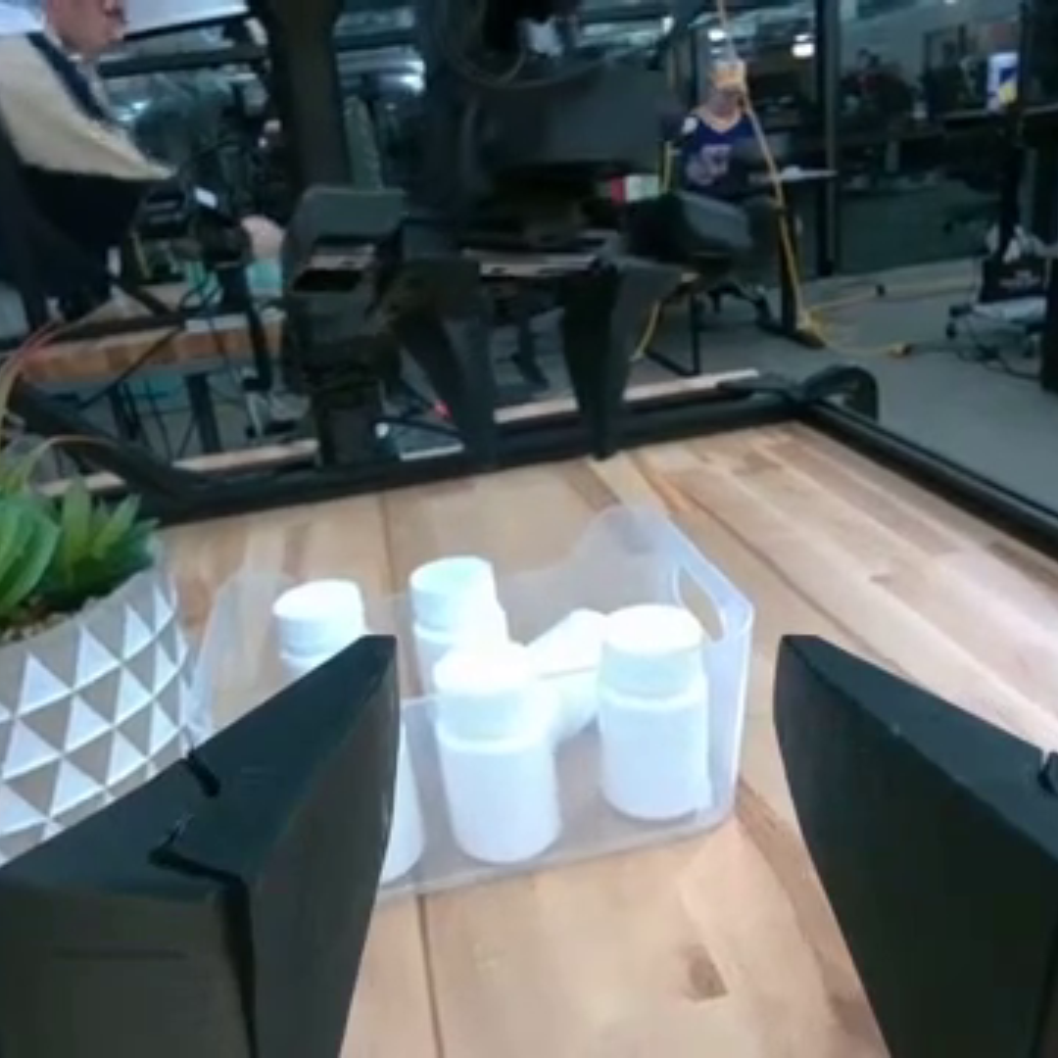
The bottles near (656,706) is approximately 1.4 inches in width.
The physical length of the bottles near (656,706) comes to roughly 2.9 inches.
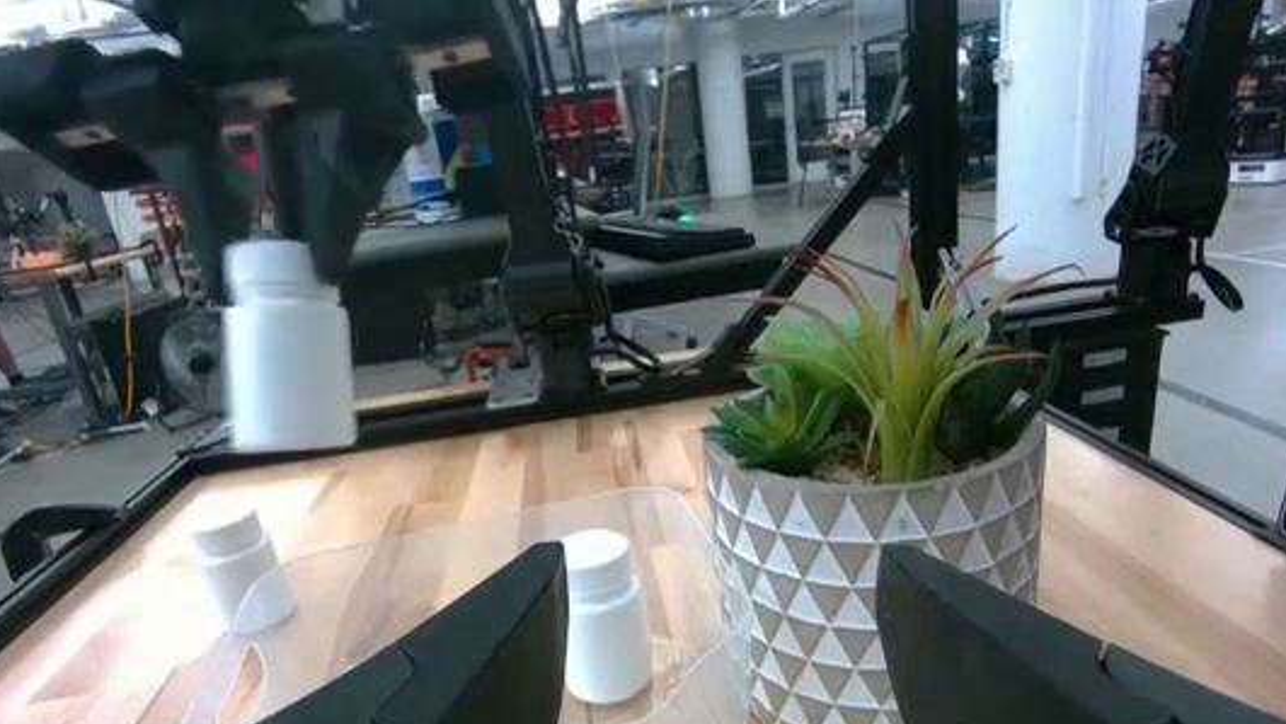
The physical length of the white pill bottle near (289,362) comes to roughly 2.8 inches.
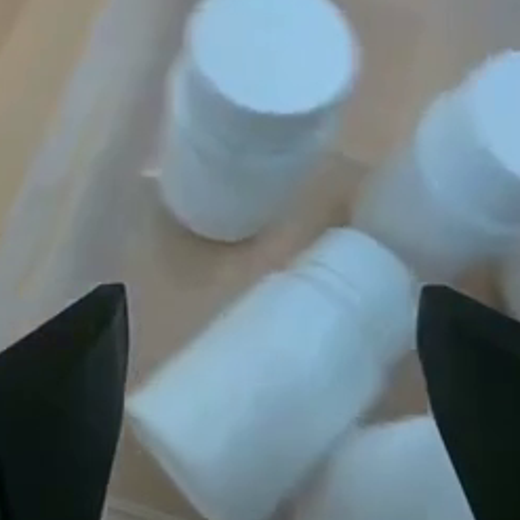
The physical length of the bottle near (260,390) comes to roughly 3.1 inches.
